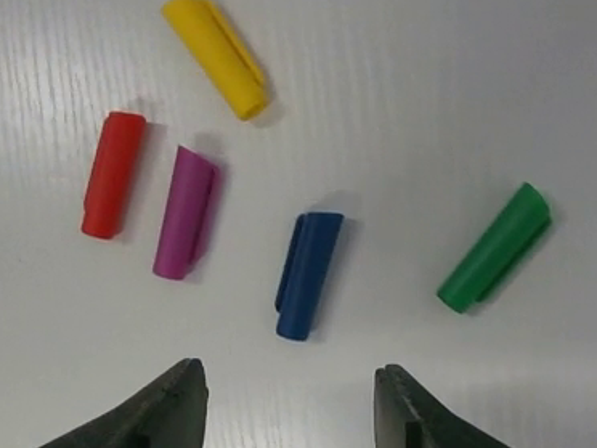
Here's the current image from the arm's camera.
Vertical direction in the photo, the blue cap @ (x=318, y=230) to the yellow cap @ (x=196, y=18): up.
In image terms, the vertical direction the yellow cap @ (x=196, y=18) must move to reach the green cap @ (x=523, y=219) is down.
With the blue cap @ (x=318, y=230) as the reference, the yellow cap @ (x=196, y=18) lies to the left in the picture.
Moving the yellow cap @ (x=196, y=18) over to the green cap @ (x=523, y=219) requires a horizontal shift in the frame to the right.
